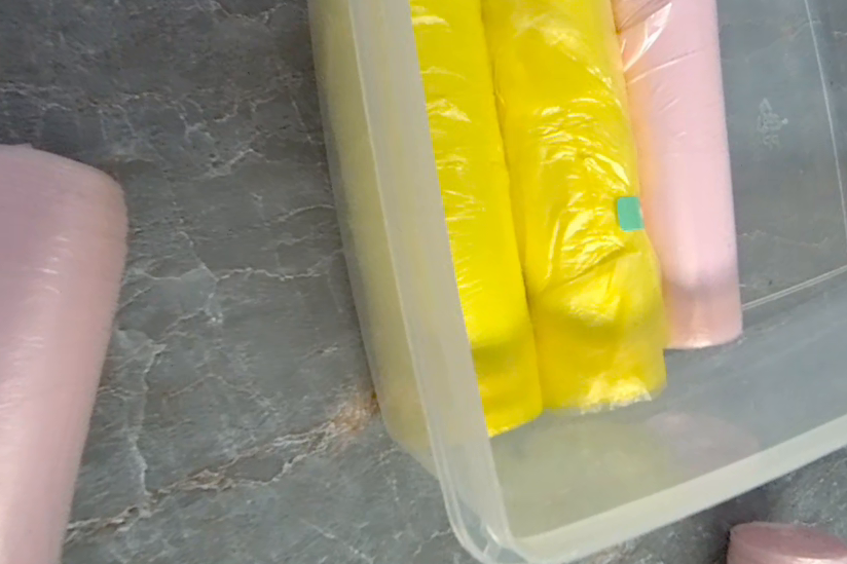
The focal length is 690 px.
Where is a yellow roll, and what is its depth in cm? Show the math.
Location: (546, 2)
Opposite edges: (511, 188), (636, 167)
Apparent size = sqrt((636 - 511)^2 + (188 - 167)^2) = 127 px
Actual size: about 4.1 cm
Depth = focal length * actual size / apparent size = 690 * 4.1 / 127 = 22.3 cm
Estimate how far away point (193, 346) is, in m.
0.21
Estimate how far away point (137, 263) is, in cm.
20.1
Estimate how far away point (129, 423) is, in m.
0.20
